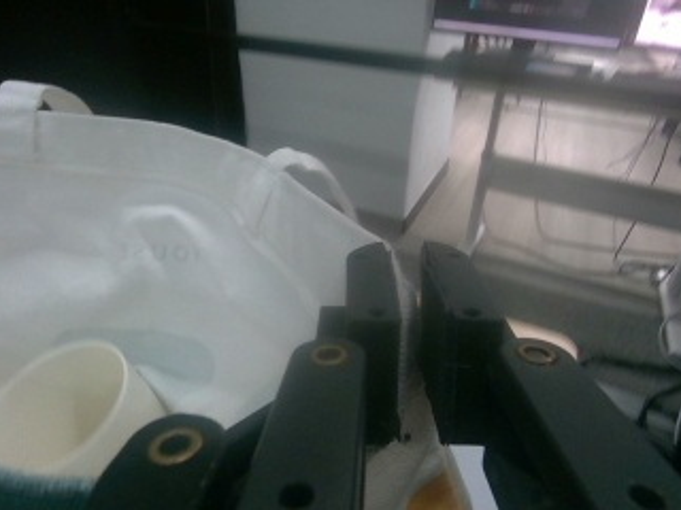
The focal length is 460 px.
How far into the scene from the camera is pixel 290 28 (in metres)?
1.702

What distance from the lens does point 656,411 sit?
1.196m

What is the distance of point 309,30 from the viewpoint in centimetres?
168.0

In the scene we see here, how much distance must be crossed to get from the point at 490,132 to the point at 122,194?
1661mm

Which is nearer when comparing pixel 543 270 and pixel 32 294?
pixel 32 294

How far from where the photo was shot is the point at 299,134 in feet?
6.356

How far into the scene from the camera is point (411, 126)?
1.727 meters

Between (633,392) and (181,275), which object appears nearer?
(181,275)

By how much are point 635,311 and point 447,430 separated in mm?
1814

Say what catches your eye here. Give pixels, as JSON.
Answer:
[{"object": "cream cup", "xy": [62, 415]}]

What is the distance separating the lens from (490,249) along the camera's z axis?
1870 millimetres

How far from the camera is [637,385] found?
1291 mm

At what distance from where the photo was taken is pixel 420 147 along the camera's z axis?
1905 millimetres

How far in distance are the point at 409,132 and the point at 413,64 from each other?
0.259m

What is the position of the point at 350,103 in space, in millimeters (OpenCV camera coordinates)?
(39, -586, 1778)

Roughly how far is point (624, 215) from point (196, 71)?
5.604 feet

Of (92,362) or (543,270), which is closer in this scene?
(92,362)

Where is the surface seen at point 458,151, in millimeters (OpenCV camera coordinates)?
(721, -629, 2782)
